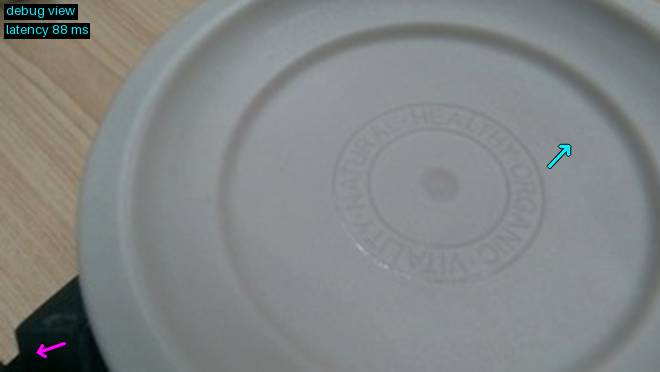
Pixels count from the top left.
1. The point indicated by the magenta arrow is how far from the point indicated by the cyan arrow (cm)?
8.1 cm
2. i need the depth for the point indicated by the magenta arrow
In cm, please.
6.3 cm
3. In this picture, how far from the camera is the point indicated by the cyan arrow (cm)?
8.0 cm
